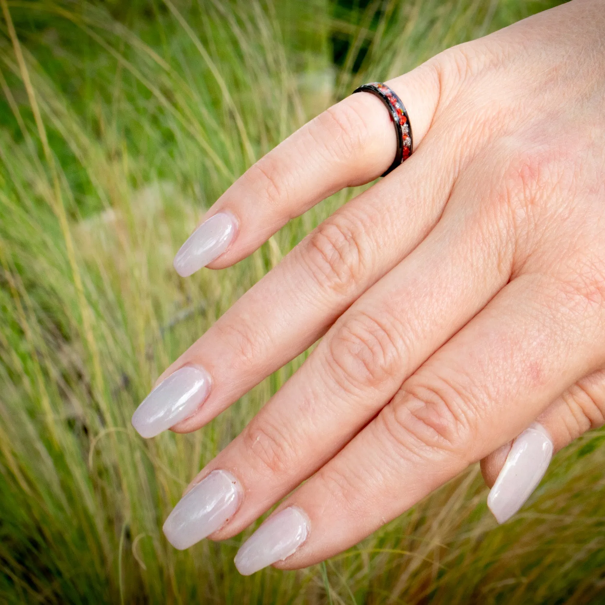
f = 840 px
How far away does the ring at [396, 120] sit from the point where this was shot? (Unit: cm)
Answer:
about 16.3 cm
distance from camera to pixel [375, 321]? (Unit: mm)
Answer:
about 149 mm
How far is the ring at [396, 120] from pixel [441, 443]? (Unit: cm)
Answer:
about 6.3 cm
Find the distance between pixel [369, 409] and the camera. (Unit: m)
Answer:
about 0.152 m
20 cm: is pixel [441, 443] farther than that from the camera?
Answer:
no
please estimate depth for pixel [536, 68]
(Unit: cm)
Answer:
about 16.2 cm
